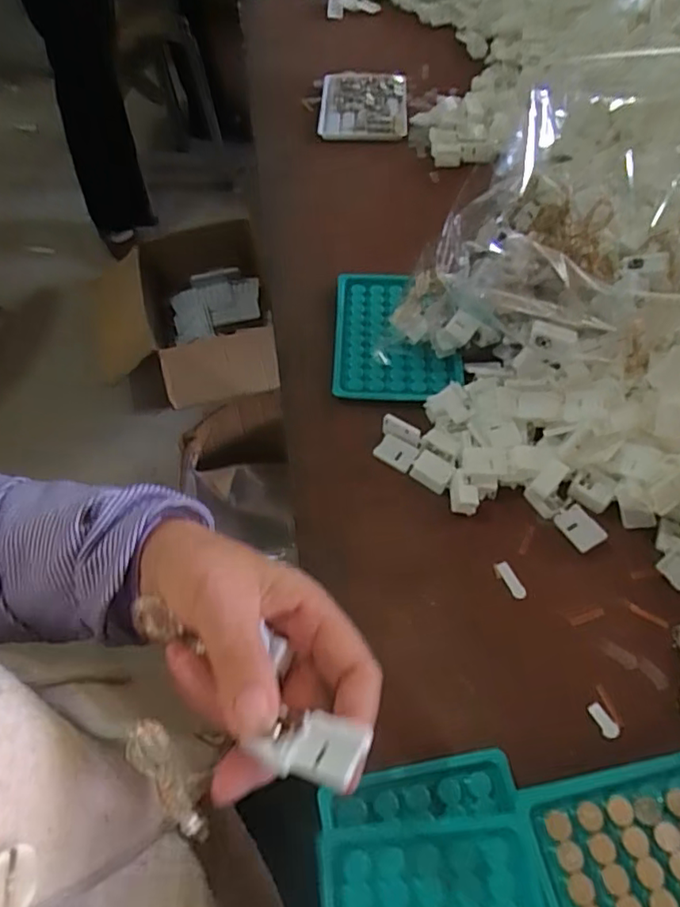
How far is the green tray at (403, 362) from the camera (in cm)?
45.4
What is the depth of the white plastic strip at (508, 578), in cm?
35.3
